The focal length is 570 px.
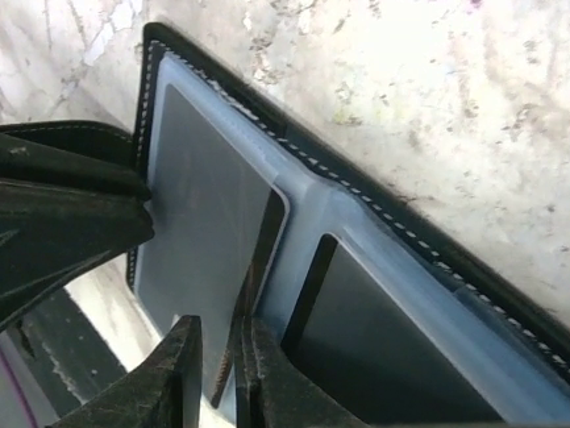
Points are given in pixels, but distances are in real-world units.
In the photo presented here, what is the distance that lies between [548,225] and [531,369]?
24 mm

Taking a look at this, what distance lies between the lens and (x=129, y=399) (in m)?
0.086

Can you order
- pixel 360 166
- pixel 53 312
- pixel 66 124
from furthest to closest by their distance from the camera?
pixel 53 312 > pixel 66 124 > pixel 360 166

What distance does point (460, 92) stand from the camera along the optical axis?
0.324ft

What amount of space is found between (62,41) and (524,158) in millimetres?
171

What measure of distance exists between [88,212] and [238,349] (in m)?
0.055

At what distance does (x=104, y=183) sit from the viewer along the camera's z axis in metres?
0.166

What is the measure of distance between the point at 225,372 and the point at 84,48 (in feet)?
0.386

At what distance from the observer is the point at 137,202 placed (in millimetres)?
164

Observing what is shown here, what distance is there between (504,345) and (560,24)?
0.167ft

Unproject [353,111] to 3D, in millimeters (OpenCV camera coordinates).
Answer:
(13, -20, 116)

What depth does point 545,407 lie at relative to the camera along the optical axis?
0.092 m

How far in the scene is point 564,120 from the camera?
3.46 inches

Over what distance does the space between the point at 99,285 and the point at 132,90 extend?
0.337ft

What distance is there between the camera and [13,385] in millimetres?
423

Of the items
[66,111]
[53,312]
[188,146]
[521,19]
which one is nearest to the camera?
[521,19]

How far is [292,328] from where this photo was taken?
0.445ft

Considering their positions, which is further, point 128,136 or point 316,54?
point 128,136

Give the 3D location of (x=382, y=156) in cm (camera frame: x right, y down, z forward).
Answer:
(1.9, -1.1, 11.4)

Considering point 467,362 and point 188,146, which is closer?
point 467,362

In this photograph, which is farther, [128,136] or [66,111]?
[66,111]

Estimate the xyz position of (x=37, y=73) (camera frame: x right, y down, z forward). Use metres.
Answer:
(-0.101, -0.057, 0.231)

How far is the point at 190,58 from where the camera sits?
14.7 centimetres
